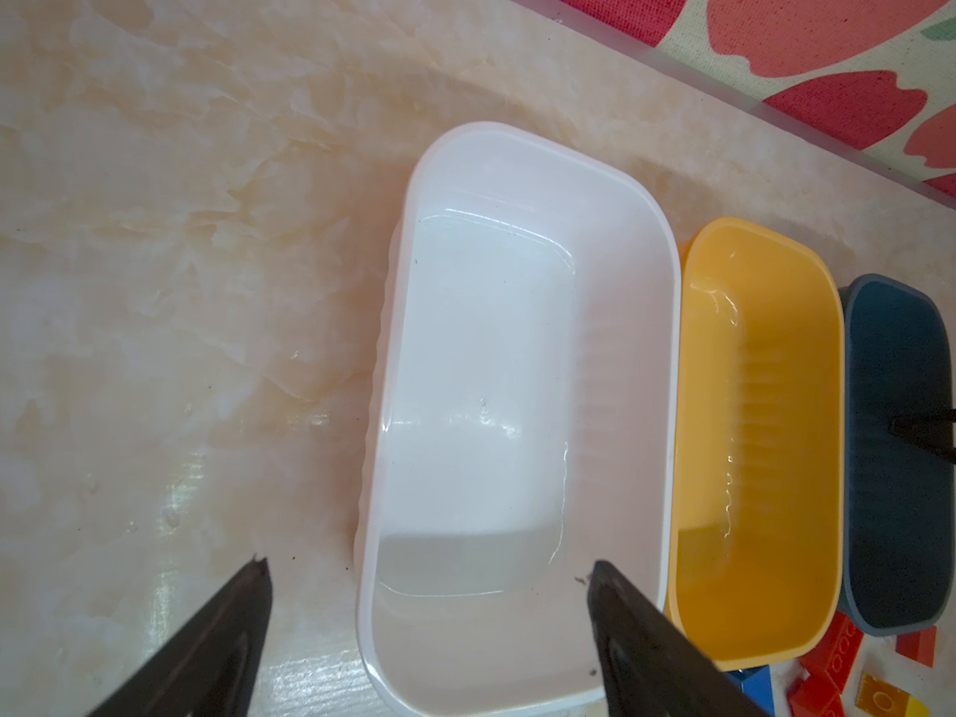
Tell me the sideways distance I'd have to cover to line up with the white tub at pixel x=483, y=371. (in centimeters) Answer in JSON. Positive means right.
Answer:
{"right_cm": 3.6}
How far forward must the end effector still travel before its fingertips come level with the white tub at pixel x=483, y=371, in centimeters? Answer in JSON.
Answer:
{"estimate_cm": 15.3}
